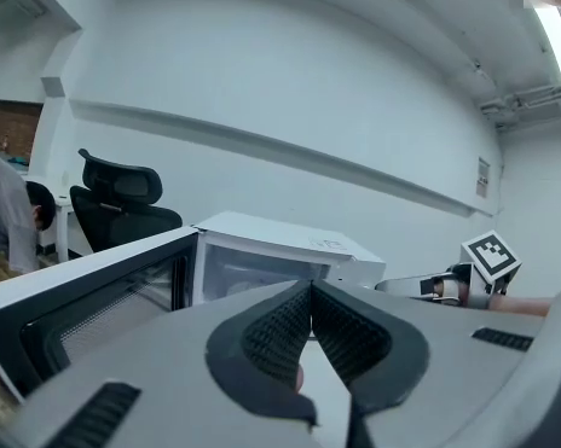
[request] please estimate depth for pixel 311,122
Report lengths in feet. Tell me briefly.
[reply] From the lens, pixel 311,122 is about 4.1 feet away.
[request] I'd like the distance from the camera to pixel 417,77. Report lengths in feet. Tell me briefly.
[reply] Pixel 417,77 appears at a camera distance of 4.0 feet.
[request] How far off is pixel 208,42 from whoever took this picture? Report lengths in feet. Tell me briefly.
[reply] The camera sees pixel 208,42 at a depth of 3.3 feet.
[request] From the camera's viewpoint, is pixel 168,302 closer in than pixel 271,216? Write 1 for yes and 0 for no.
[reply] 1
